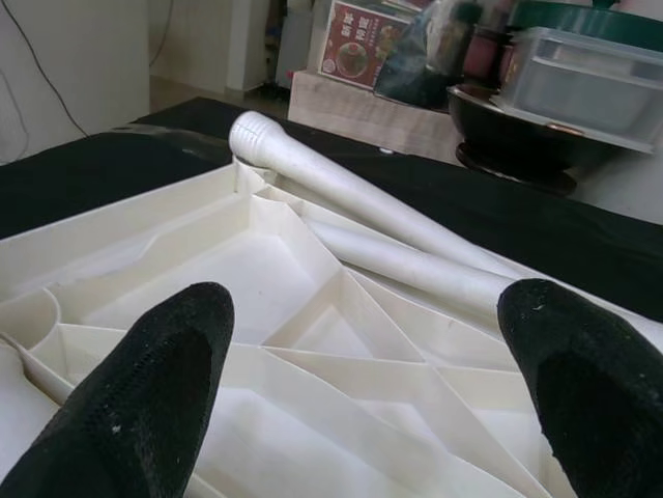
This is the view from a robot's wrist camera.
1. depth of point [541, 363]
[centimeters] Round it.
Around 8 centimeters
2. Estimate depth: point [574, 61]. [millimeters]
Around 750 millimeters
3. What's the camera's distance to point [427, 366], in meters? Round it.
Around 0.21 meters
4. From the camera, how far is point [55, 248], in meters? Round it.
Around 0.22 meters
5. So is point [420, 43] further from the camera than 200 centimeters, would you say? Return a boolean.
False
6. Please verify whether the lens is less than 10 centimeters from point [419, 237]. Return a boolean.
False
